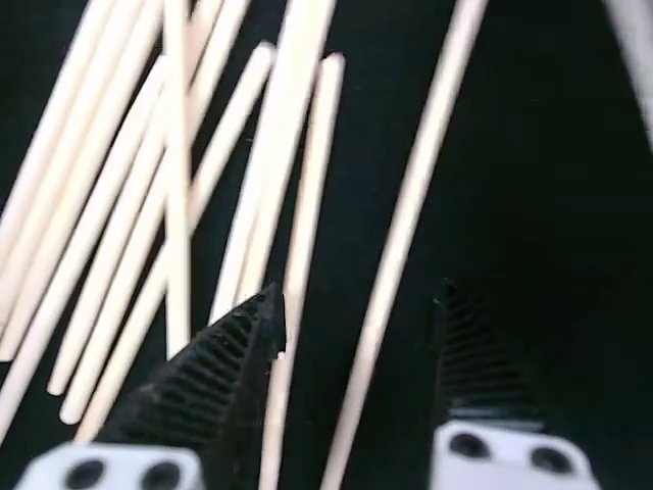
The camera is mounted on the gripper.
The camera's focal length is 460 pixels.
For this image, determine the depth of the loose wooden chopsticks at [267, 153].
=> 133 millimetres
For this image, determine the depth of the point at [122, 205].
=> 130 millimetres
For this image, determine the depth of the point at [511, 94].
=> 139 millimetres
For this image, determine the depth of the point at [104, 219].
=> 131 millimetres
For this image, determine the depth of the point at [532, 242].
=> 150 millimetres
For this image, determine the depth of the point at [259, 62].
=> 128 millimetres
